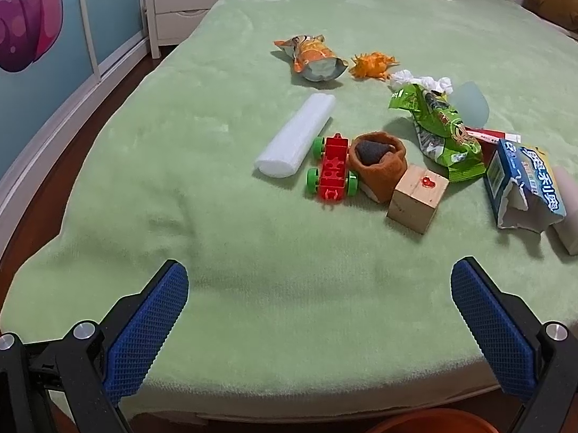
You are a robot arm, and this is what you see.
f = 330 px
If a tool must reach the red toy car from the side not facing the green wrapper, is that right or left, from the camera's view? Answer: left
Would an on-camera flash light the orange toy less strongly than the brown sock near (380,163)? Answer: yes
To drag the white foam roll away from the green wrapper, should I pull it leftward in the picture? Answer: yes
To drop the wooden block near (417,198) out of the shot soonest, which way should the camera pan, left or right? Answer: left
